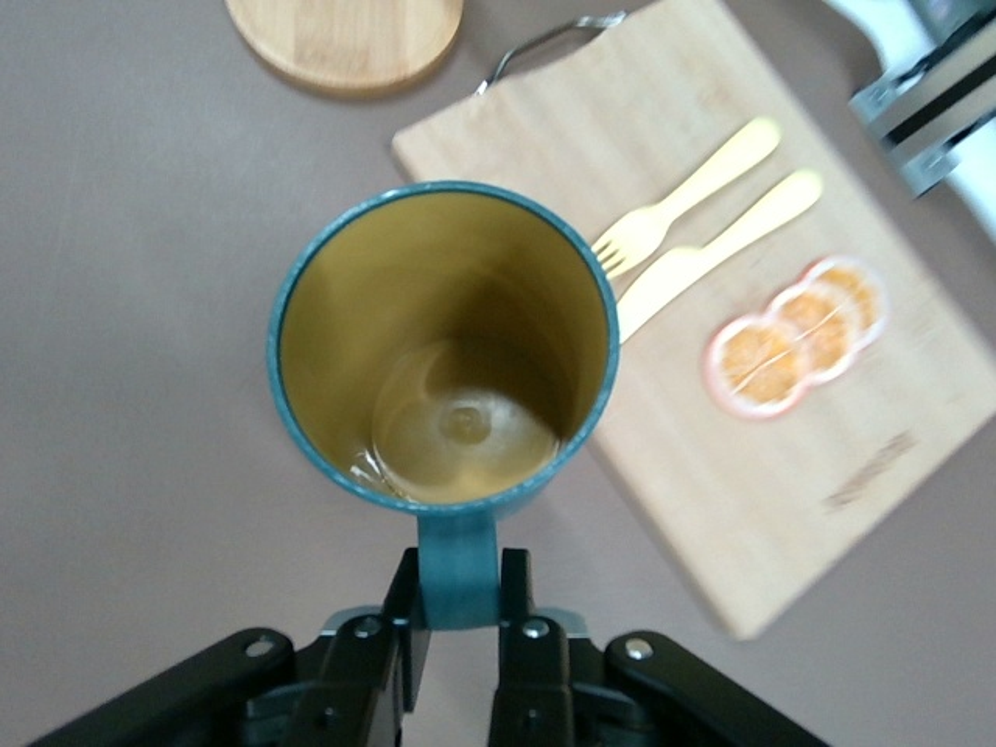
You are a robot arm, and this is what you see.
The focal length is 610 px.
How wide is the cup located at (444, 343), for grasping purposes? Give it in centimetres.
6.3 centimetres
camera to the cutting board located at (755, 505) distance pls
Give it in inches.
12.7 inches
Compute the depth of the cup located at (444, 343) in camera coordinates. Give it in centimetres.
18.5 centimetres
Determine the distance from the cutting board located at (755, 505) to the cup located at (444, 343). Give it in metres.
0.219 metres
